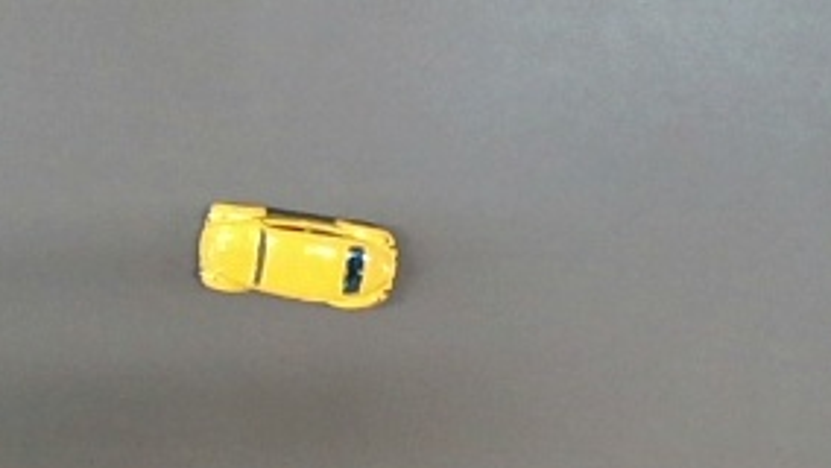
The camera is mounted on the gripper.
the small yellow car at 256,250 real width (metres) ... 0.043
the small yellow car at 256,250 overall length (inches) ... 4.1
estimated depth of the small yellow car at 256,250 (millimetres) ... 582
